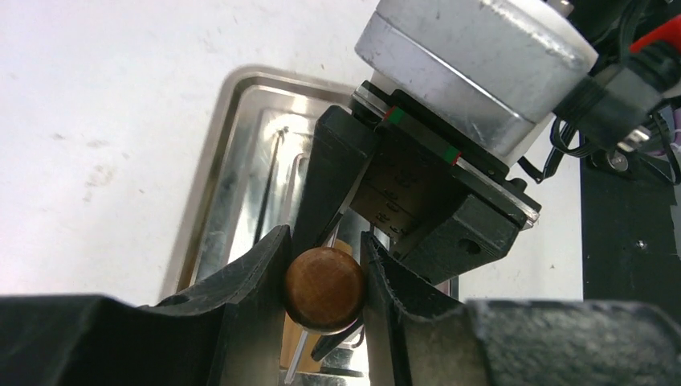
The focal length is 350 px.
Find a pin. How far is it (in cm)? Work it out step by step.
Position in the image: (324, 292)
Opposite edges: (324, 246), (324, 334)
Size in the image = 334 − 246 = 88 px
Physical size ≈ 2.7 cm
Depth = focal length × physical size / size in the image = 350 × 2.7 / 88 = 10.7 cm
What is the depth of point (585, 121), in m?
0.069
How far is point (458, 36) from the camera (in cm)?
6.5
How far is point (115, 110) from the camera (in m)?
0.331
